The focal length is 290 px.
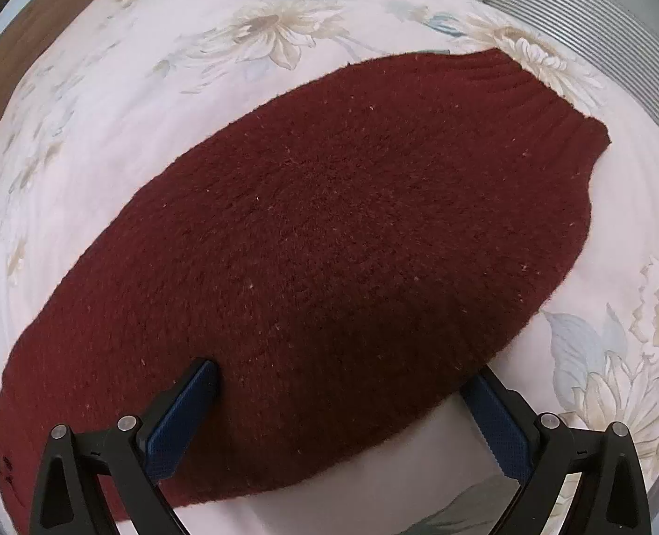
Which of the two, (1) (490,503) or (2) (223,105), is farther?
(2) (223,105)

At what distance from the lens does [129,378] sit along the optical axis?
0.100 m

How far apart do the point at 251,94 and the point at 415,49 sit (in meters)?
0.102

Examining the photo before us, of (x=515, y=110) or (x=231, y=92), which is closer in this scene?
(x=515, y=110)

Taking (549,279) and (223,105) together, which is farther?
(223,105)

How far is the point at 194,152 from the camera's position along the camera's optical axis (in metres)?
0.126

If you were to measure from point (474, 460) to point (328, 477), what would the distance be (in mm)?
54

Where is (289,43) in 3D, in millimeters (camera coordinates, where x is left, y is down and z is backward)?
(28, -148, -146)

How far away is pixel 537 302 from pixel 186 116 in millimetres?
200

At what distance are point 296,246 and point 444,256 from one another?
52 mm

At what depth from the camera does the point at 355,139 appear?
0.365 feet

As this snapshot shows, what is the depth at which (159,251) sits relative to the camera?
11.2 centimetres

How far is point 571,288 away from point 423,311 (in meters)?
0.071

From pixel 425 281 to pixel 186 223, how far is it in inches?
3.91

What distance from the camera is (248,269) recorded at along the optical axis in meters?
0.102

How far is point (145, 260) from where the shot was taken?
0.113 m

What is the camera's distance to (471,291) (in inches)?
3.50

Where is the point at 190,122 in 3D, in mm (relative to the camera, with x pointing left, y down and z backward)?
(80, -84, -137)

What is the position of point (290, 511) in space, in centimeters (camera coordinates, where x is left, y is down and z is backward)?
(1.7, 9.6, -8.2)

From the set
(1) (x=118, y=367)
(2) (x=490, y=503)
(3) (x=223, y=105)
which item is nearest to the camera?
(2) (x=490, y=503)

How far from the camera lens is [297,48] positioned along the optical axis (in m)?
0.144

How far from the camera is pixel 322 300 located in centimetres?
9.5

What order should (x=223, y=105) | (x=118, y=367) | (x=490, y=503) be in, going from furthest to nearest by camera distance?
(x=223, y=105), (x=118, y=367), (x=490, y=503)
